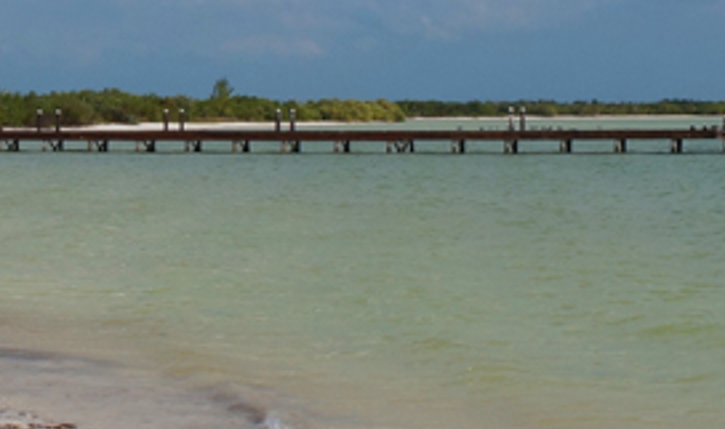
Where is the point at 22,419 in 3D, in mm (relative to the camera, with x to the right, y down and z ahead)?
(-2428, 1468, 9484)

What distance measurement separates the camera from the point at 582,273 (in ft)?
63.4

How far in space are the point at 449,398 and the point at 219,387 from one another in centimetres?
196

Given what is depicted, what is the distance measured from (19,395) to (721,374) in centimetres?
606

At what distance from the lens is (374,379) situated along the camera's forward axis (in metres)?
11.6

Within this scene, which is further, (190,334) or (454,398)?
(190,334)

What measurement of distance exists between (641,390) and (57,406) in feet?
15.7

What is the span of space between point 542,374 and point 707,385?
1.47 meters

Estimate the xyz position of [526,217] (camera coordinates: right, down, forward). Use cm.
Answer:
(376, 6, 2972)

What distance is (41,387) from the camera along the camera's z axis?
10938 mm

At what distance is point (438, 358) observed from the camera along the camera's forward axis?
1258 cm

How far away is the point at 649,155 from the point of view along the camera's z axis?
206 feet

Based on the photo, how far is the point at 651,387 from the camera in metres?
11.1

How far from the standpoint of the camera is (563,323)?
578 inches

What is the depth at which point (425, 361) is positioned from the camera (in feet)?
40.8

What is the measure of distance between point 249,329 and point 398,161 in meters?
44.8

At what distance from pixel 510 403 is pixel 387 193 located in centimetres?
2780

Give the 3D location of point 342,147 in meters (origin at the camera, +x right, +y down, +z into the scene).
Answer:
(-1.05, -3.60, 70.33)

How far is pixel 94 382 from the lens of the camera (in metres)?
11.3
